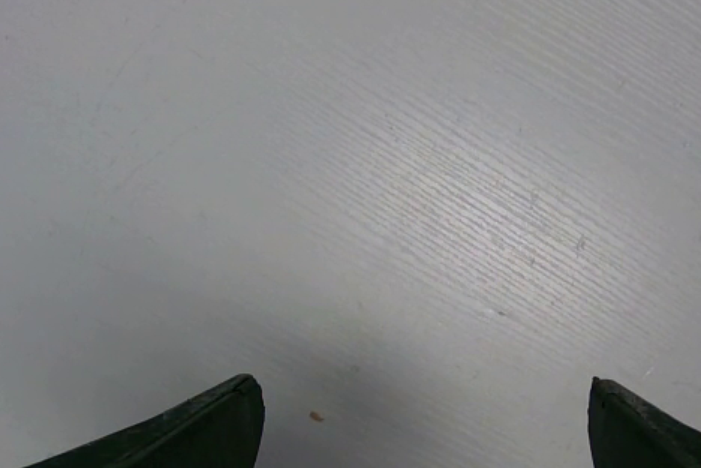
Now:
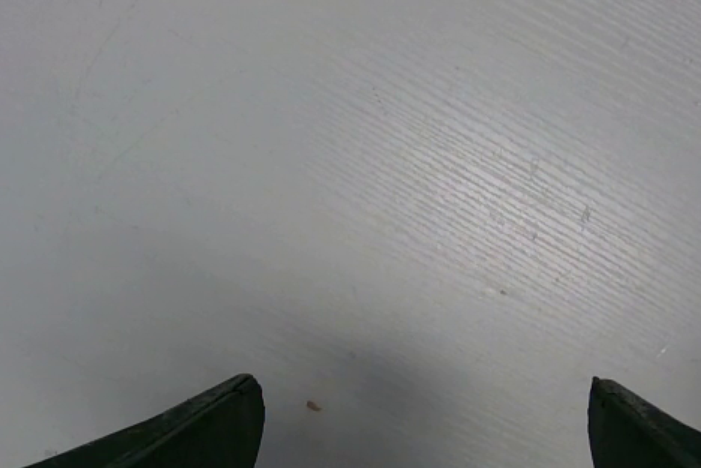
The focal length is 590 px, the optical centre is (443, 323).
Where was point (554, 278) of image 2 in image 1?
[550, 301]
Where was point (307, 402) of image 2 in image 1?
[310, 413]
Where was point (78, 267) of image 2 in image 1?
[91, 274]
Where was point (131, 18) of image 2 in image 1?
[155, 38]
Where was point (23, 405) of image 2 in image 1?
[28, 408]
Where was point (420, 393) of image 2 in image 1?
[419, 407]
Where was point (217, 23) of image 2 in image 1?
[239, 46]
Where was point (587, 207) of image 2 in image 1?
[582, 236]
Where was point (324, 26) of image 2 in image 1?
[341, 55]
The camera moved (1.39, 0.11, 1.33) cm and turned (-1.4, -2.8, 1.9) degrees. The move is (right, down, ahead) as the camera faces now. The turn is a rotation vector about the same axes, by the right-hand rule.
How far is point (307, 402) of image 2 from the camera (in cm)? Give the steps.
Same point in image 1: (310, 413)
Lens distortion: small
Without the rotation = (310, 413) rotated by (1.4, 2.8, -1.9) degrees = (343, 401)
Parallax in x = 343 - 307 = 36 px
Pixels from centre = 343 - 443 = -100 px
Depth = (focal length * move right - pixels from centre * move ahead) / parallax = (590 * 1.39 - (-100) * 1.33) / 36 = (820.1 - (-133)) / 36 = 953.1 / 36 = 26.5 cm
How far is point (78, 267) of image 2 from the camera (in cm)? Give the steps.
Same point in image 1: (91, 274)
Lens distortion: small
Without the rotation = (91, 274) rotated by (1.4, 2.8, -1.9) degrees = (127, 272)
Parallax in x = 127 - 78 = 49 px
Pixels from centre = 127 - 443 = -316 px
Depth = (focal length * move right - pixels from centre * move ahead) / parallax = (590 * 1.39 - (-316) * 1.33) / 49 = (820.1 - (-420.28)) / 49 = 1240.38 / 49 = 25.3 cm
